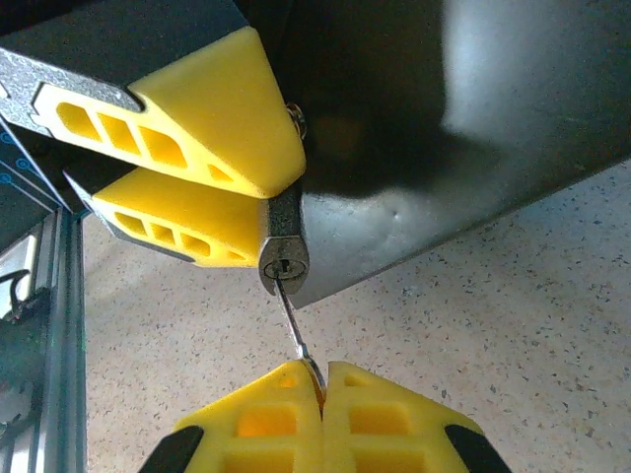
Which is at a greater distance from the camera, the point at (255, 117) or the point at (193, 247)? Tell me briefly.
That's the point at (193, 247).
please estimate depth for the point at (516, 257)
Tell me briefly.
Somewhere near 24.8 centimeters.
I'd like to know the distance between the point at (193, 247) and the point at (255, 117). Tell me briefly.
It's about 5.5 centimeters.
How far does the camera sit from the point at (256, 118)? Tell me briefly.
9.0 centimeters or so.
In this picture, how far from the camera is the point at (34, 343)? Tell me briefly.
I'd say 42.5 centimeters.
Of the two, the point at (520, 440) and the point at (52, 43), which is closest to the camera? Tell me briefly.
The nearer one is the point at (52, 43).
